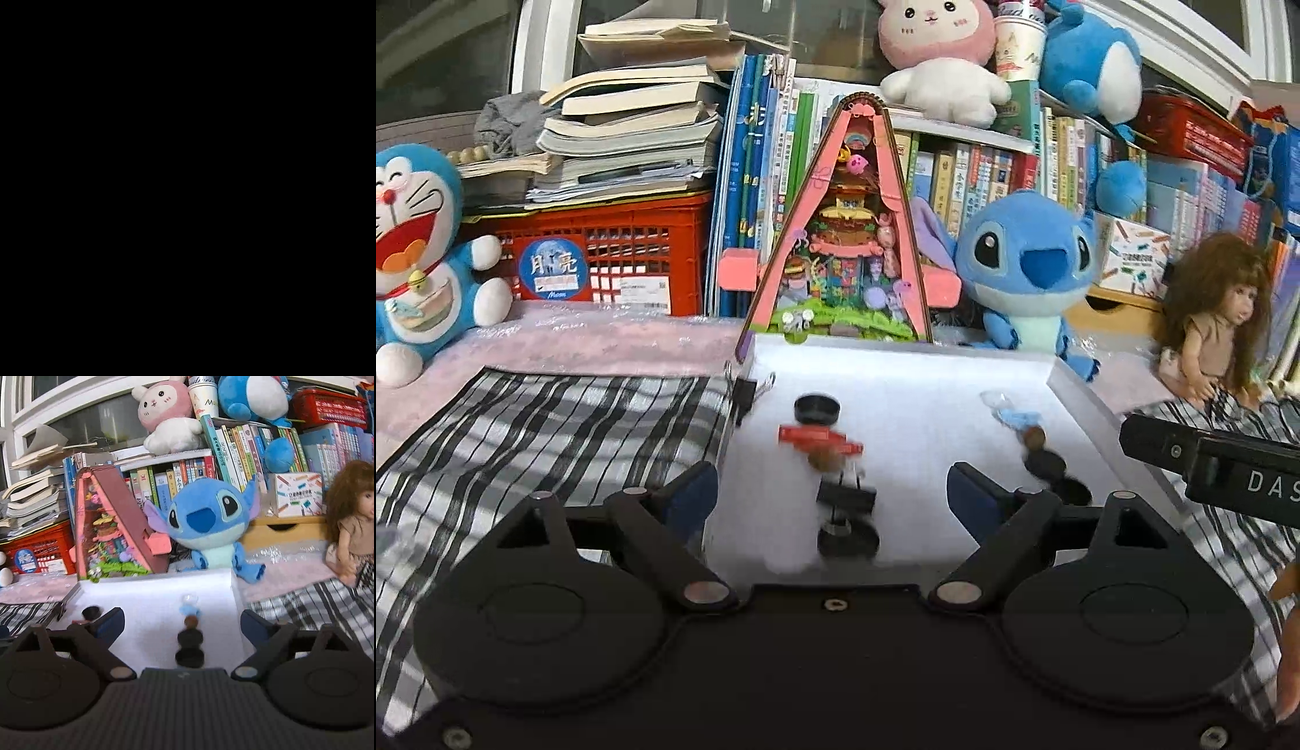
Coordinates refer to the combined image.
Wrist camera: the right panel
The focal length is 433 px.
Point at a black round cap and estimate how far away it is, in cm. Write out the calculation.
Position in the image: (818, 408)
Edge pixels: (794, 407), (839, 412)
Apparent size = sqrt((839 - 794)**2 + (412 - 407)**2) = 45 px
Real size ~ 3.3 cm
Depth = focal length * real size / apparent size = 433 * 3.3 / 45 = 31.8 cm
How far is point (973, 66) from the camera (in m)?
0.431
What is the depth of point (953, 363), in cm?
37.7
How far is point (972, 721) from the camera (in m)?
0.034
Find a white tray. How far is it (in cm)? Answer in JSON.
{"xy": [896, 363], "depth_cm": 37.1}
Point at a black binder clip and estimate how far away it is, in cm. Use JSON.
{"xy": [846, 498], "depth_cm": 23.0}
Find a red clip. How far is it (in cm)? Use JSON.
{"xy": [819, 439], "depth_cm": 27.8}
